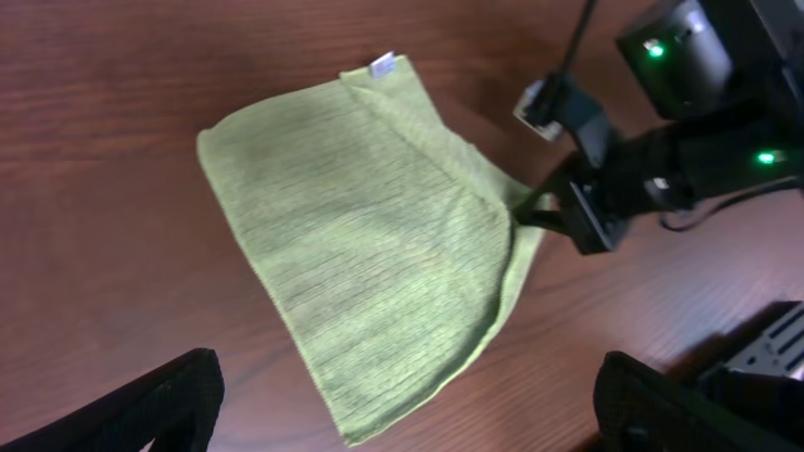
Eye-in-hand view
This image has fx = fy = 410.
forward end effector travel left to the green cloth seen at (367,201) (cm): 27
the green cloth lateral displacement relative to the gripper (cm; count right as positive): -3
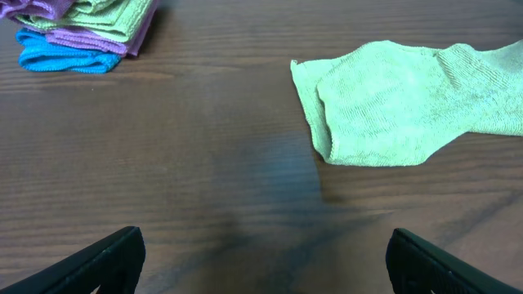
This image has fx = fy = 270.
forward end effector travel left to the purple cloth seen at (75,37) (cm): 21
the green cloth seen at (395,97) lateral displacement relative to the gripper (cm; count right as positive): 12
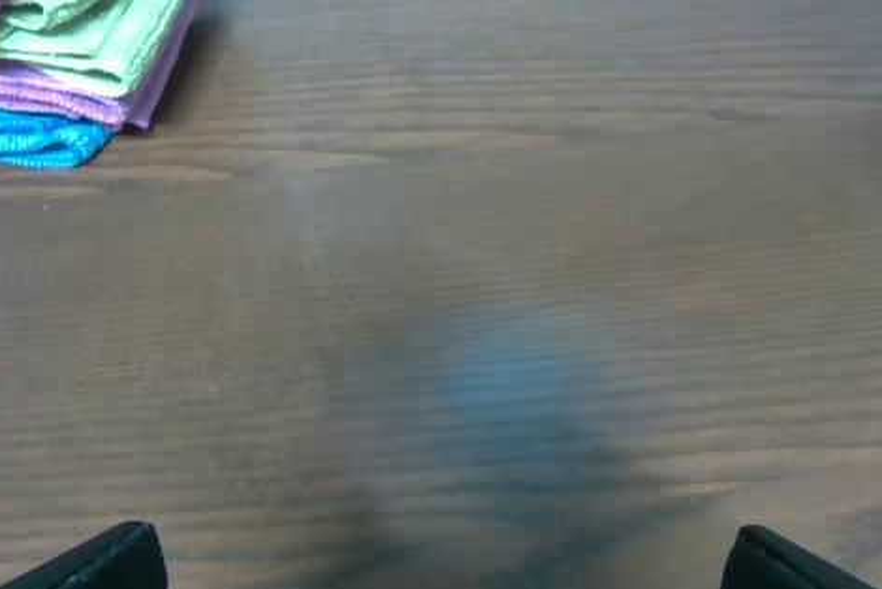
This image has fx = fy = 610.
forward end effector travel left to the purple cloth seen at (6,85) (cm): 21
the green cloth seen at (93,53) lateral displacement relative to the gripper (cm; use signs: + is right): -15
